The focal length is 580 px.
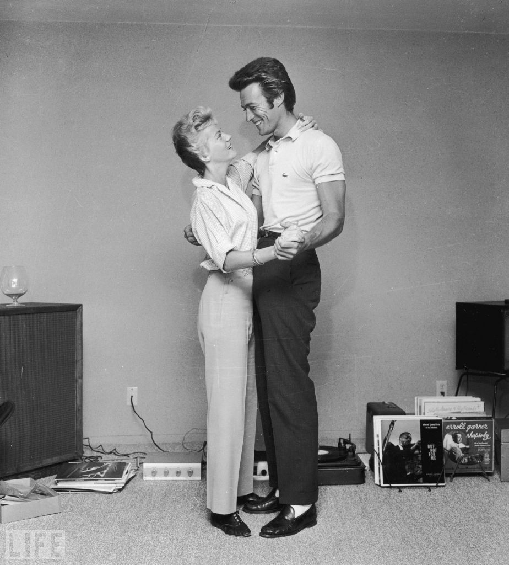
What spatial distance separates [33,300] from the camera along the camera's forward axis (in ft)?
10.6

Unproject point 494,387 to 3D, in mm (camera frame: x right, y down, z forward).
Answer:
(1371, 595, 3291)

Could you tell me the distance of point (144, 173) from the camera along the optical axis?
325 cm

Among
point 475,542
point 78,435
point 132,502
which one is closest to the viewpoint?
point 475,542

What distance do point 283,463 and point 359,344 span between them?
1.27 m

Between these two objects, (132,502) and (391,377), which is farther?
(391,377)

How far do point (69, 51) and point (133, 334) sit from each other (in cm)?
161

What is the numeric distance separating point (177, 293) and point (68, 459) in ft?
3.40

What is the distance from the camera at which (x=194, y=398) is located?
3287 mm

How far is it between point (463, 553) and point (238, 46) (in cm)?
270

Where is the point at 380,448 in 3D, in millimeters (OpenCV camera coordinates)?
(585, 769, 2672)

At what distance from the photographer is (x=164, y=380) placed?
3283 millimetres

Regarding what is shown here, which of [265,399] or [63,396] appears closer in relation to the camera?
[265,399]

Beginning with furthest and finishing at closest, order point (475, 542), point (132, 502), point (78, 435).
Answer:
point (78, 435)
point (132, 502)
point (475, 542)

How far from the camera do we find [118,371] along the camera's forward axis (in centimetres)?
328

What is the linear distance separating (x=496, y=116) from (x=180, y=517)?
2.76 m

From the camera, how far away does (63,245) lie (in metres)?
3.24

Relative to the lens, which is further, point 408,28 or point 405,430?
point 408,28

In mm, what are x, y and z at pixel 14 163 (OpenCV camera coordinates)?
(-1337, -664, 3217)

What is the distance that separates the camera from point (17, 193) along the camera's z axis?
3.22m

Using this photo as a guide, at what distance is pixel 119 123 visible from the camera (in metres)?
3.23

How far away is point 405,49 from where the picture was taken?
10.8 feet

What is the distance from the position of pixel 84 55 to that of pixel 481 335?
266 centimetres
